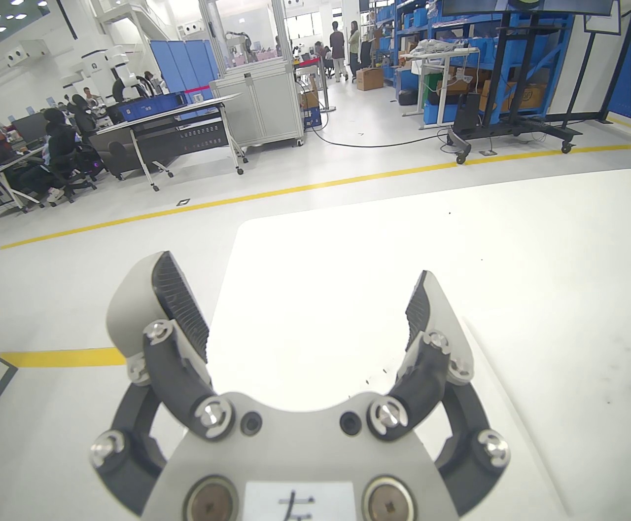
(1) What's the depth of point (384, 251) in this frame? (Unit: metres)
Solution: About 0.390 metres from the camera.
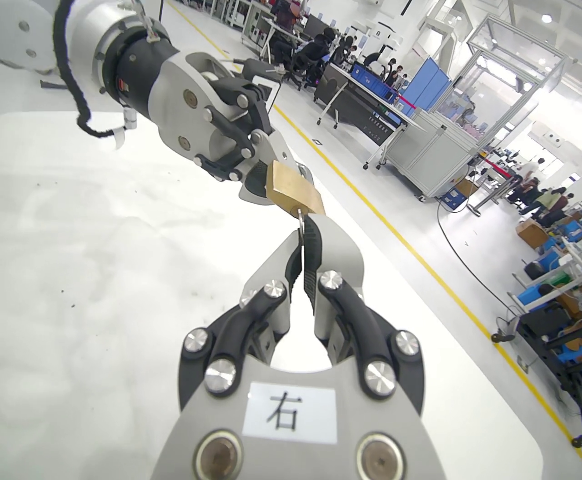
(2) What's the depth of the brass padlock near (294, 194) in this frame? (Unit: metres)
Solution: About 0.150 metres from the camera.
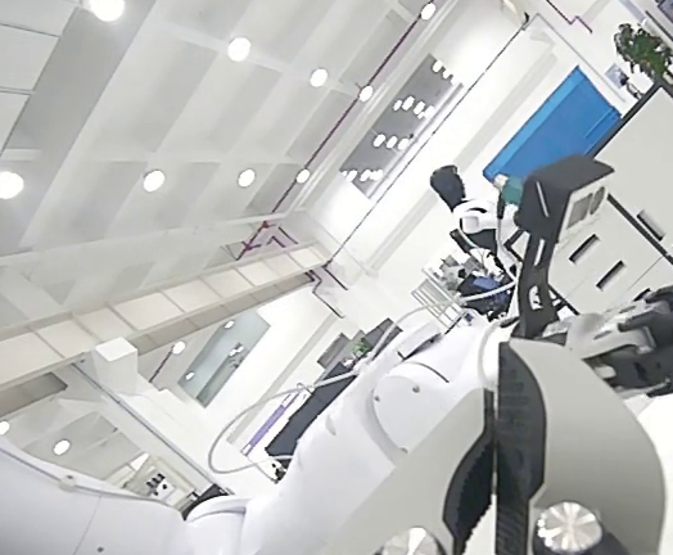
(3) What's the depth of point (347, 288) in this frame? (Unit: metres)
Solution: About 6.047 metres from the camera.
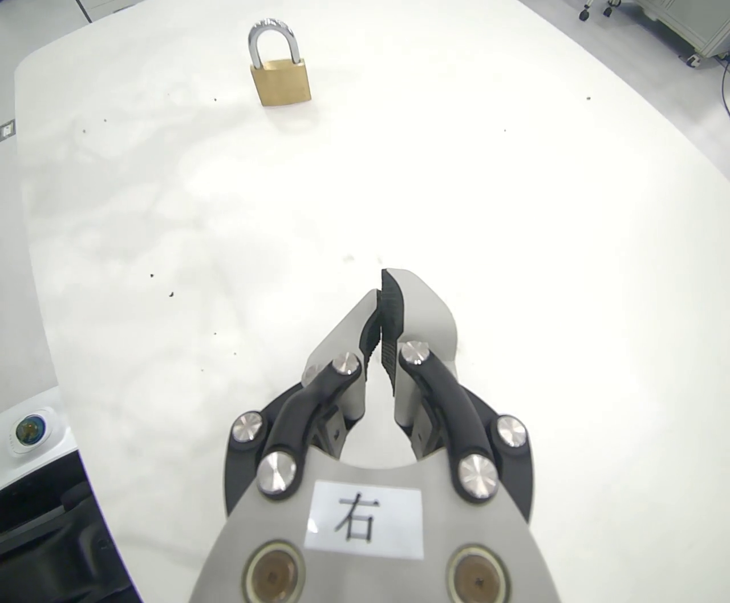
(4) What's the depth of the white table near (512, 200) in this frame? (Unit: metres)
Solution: About 0.214 metres from the camera.
